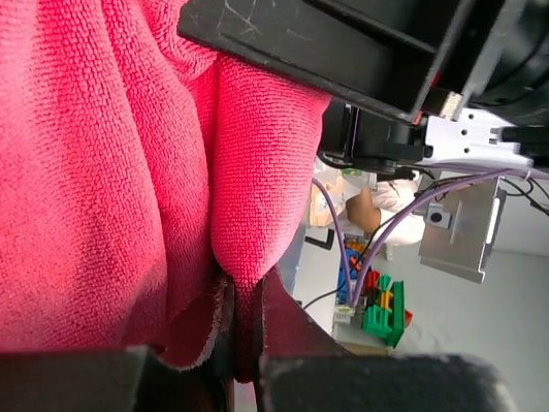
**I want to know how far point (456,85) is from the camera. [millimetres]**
about 133 mm

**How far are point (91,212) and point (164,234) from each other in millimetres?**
about 26 mm

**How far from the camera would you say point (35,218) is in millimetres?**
about 94 mm

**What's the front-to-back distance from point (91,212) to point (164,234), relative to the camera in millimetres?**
about 21 mm

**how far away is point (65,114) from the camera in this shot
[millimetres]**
about 93 mm

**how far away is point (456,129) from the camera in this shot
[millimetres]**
about 395 mm

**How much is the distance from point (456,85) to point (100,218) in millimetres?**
about 118 mm

